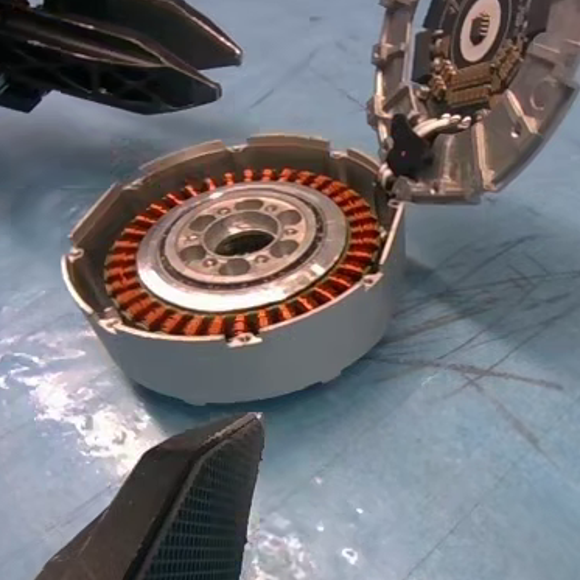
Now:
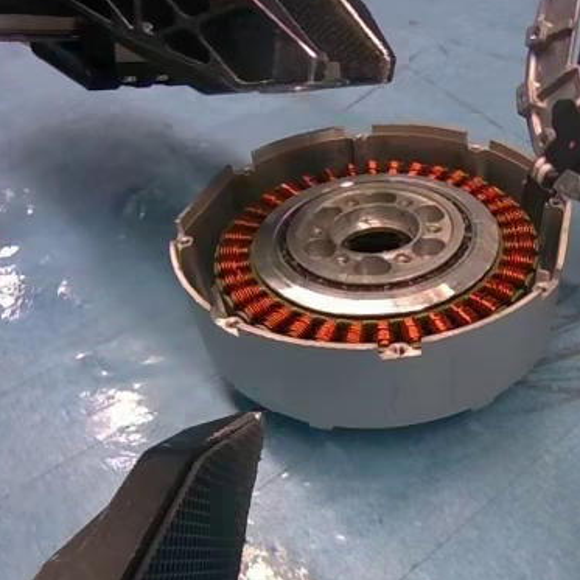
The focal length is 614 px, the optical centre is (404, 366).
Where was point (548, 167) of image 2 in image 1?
[388, 172]
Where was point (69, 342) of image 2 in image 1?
out of view
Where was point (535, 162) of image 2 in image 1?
[380, 167]
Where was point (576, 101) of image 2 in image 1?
[407, 115]
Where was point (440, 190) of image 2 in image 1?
[301, 195]
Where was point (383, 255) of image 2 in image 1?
[245, 257]
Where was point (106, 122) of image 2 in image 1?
[21, 130]
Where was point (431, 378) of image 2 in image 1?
[277, 360]
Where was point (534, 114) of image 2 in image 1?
[380, 123]
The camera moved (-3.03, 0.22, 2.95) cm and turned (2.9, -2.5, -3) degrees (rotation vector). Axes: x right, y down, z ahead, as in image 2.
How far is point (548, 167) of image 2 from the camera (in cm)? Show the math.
Match in image 1: (388, 172)
Lens distortion: small
Without the rotation = (388, 172) rotated by (-2.9, 2.5, 3) degrees = (424, 206)
Parallax in x = 424 - 548 = -124 px
Pixels from centre = 424 - 404 = 20 px
Depth = (focal length · move right - pixels from centre · move ahead) / parallax = (614 · (-3.03) - 20 · 2.95) / (-124) = (-1860.42 - 59) / (-124) = -1919.42 / (-124) = 15.5 cm
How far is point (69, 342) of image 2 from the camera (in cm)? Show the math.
Match in image 1: out of view, so can't triangulate
Depth ≈ 16.8 cm
